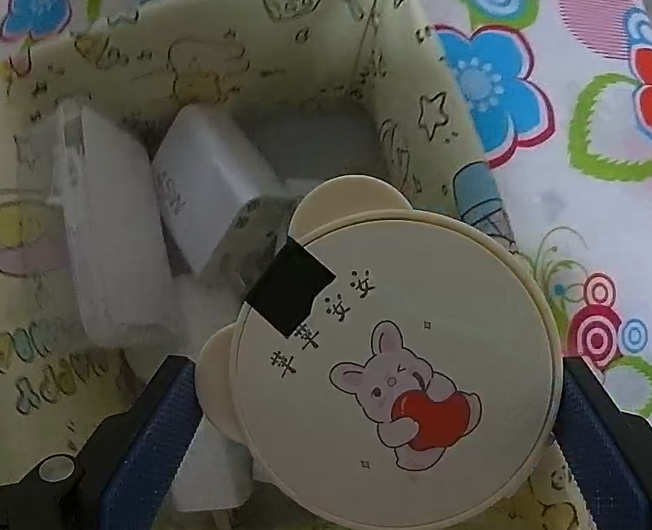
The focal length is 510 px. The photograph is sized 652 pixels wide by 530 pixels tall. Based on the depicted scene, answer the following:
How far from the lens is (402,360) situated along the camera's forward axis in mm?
106

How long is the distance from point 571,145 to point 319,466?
7.91 inches

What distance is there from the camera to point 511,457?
100mm

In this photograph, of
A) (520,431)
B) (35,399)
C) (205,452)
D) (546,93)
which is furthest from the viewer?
(546,93)

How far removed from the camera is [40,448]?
0.13m

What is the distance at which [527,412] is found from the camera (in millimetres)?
100

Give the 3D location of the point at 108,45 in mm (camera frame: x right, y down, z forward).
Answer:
(-77, -74, 153)

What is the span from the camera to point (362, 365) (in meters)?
0.11

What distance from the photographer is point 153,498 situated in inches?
3.48

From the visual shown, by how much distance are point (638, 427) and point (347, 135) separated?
0.570 ft

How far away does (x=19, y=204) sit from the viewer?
15.2 centimetres

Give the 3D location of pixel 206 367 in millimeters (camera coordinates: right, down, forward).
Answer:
(-28, 24, 115)

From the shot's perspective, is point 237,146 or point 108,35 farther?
point 237,146

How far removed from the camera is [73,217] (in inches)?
6.48

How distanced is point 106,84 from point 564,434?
0.18m

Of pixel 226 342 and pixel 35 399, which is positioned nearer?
pixel 226 342

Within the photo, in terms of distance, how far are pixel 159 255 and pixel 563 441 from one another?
0.504ft

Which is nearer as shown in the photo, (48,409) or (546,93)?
(48,409)

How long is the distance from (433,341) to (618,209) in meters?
0.17

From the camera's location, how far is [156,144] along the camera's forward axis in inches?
8.40

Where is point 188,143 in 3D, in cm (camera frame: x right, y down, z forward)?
(-5.3, -4.6, 18.7)

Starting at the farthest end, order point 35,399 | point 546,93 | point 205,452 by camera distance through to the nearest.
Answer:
point 546,93
point 205,452
point 35,399
